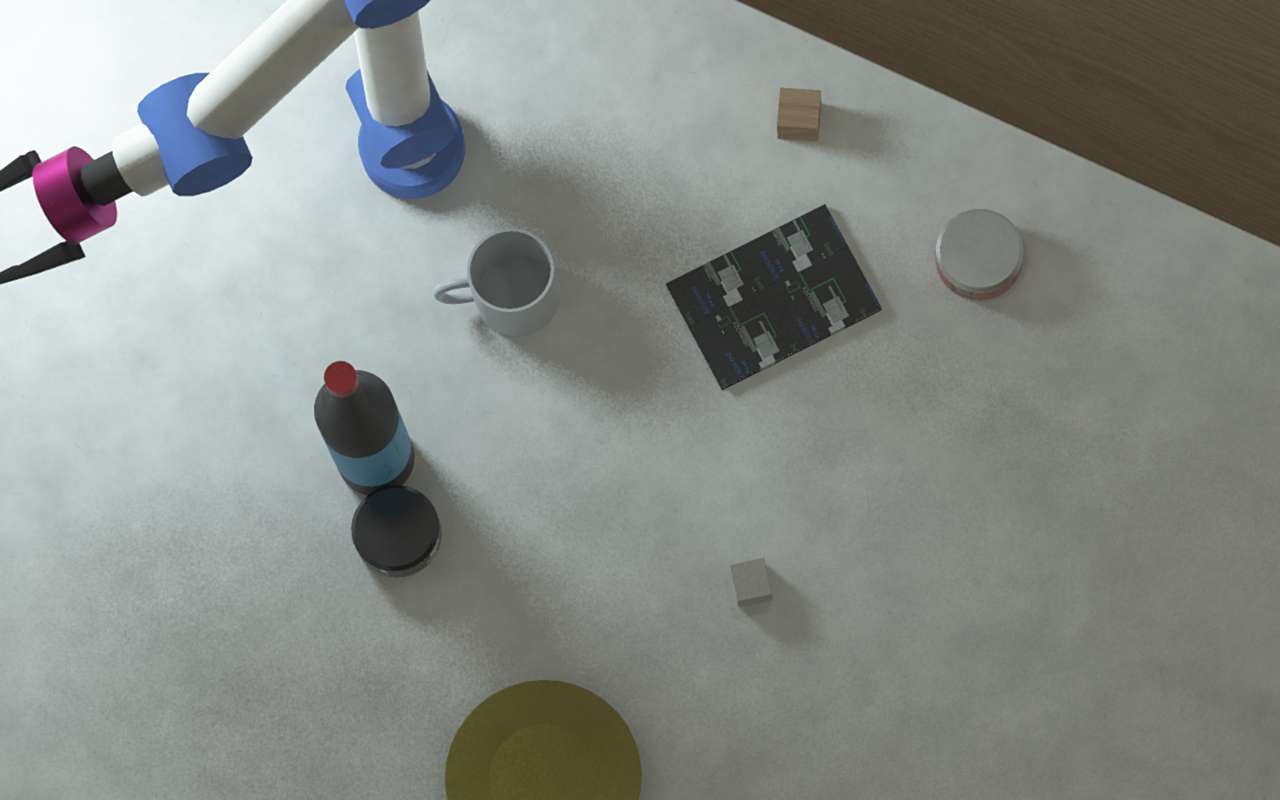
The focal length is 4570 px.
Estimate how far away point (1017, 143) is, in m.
4.484
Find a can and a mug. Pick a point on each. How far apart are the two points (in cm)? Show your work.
Can: at (979, 254), depth ≈ 442.0 cm
Mug: at (508, 283), depth ≈ 446.9 cm
Offset across the image ≈ 45.8 cm
Depth offset = 446.9 - 442.0 = 4.9 cm
Straight-line distance = √(offset across the image² + depth offset²) = √(45.8² + 4.9²) = 46.1 cm
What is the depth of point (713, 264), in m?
4.458
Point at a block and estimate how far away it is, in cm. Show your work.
Pixel: (799, 114)
Opposite edges: (797, 139), (800, 89)
Span in pixels = √((800 - 797)² + (139 - 89)²) = 50 px
True span ≈ 4.9 cm
Depth = focal length × true span / span in pixels = 4570 × 4.9 / 50 = 447.9 cm
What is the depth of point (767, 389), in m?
4.432
